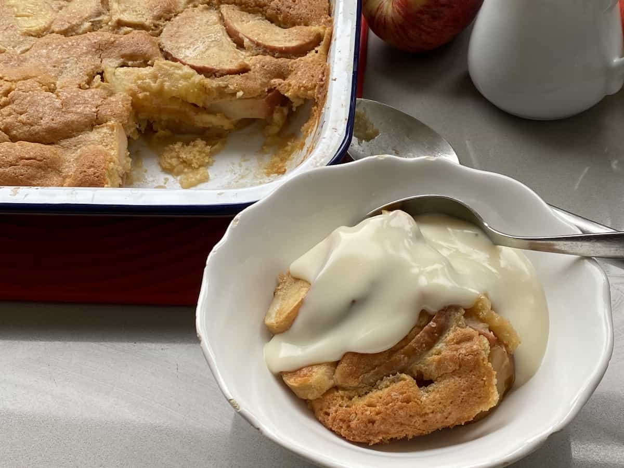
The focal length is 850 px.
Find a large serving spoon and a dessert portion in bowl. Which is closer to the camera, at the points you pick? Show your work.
Large serving spoon: at (416, 144), depth ≈ 40.3 cm
Dessert portion in bowl: at (404, 325), depth ≈ 28.2 cm
Compare the depths: 28.2 < 40.3
Closer: dessert portion in bowl
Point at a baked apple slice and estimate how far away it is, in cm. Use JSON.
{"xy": [268, 34], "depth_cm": 43.3}
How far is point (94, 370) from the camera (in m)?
0.356
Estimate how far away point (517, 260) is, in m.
0.301
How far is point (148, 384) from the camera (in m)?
0.351
